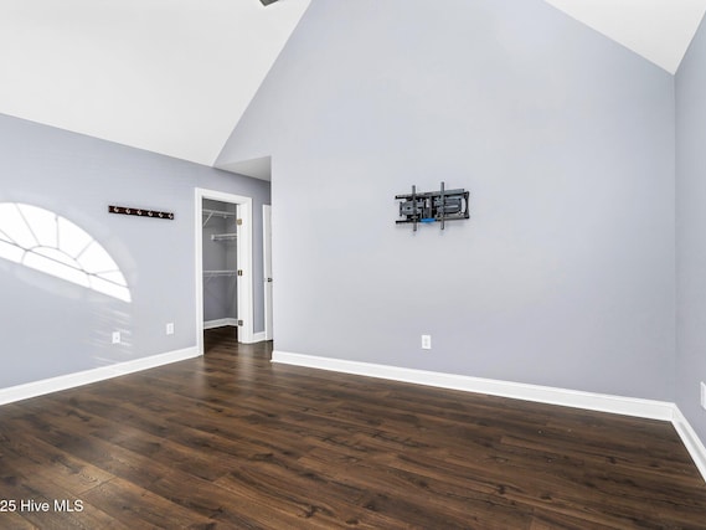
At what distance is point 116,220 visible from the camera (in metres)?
3.90

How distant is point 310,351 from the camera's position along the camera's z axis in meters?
4.04

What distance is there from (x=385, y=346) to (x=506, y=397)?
3.72ft

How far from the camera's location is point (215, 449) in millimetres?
2266

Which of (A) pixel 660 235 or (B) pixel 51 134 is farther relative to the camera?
(B) pixel 51 134

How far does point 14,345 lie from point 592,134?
4.80m

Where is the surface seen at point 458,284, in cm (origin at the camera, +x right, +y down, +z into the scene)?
(90, 17, 319)

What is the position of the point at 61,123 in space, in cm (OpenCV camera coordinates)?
(-257, -125, 345)

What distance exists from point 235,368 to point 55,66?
9.94 ft

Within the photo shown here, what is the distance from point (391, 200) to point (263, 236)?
97.5 inches

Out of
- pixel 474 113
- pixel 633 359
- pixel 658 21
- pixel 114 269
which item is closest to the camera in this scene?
pixel 658 21

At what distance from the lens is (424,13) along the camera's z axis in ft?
10.7

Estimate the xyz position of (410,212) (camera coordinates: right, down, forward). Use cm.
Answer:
(52, -47, 337)

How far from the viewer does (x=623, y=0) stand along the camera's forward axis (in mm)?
2199

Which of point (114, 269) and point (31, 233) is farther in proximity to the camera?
point (114, 269)

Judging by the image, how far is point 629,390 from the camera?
102 inches

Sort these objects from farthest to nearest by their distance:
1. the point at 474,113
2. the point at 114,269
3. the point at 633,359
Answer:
the point at 114,269 → the point at 474,113 → the point at 633,359

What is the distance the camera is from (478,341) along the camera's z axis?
3114 millimetres

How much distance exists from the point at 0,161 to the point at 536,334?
446 centimetres

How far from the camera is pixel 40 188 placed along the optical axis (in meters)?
3.35

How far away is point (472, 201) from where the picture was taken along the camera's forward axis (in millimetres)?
3119

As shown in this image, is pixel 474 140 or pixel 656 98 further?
pixel 474 140

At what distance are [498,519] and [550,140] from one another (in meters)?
2.51
